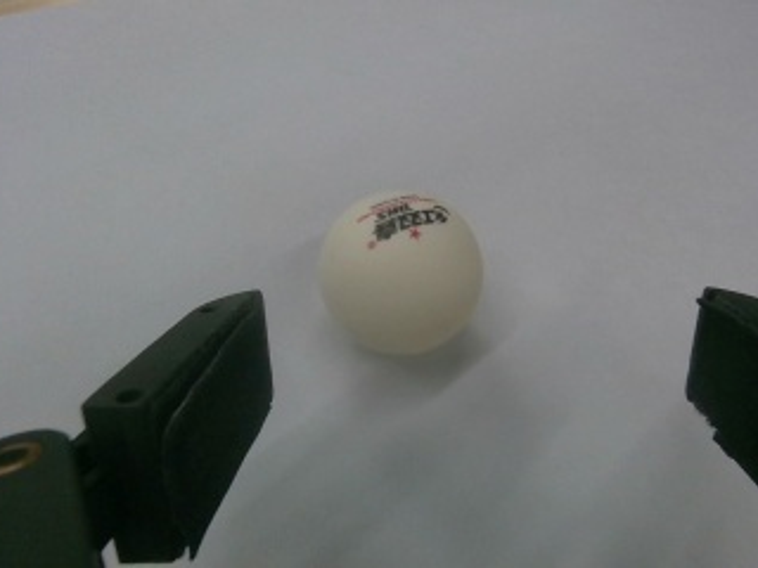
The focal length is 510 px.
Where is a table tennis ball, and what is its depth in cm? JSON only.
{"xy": [401, 273], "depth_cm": 10.8}
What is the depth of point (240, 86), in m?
0.20
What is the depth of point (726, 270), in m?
0.16
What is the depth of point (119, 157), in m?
0.17
